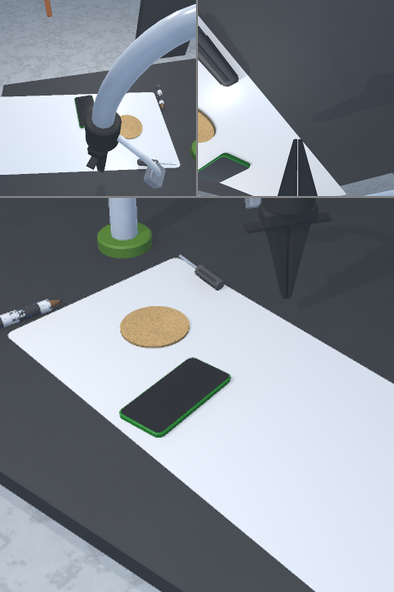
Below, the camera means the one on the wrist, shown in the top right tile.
The gripper should point straight at the phone at 223,168. How far must it move in each in-plane direction?
17.7 centimetres to the left and 13.3 centimetres down, then it's aligned.

Depth reading at the phone at 223,168?
Estimated at 21.4 centimetres.

